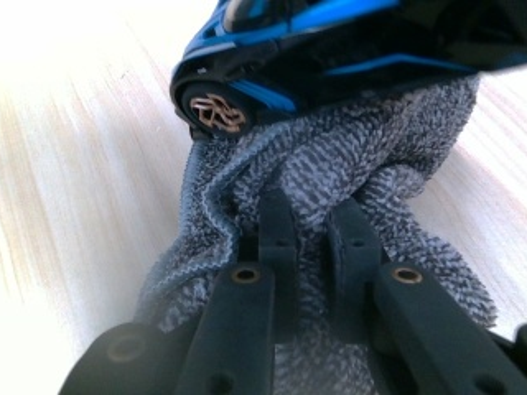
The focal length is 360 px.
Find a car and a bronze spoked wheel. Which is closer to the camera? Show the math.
Car: pixel (287, 58), depth ≈ 8.3 cm
Bronze spoked wheel: pixel (216, 106), depth ≈ 10.4 cm
Compare the depths: 8.3 < 10.4
Closer to the camera: car
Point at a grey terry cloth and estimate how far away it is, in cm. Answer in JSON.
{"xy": [364, 150], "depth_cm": 9.3}
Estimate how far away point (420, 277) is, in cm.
6.8
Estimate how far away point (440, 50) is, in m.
0.065
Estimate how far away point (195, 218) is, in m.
0.098
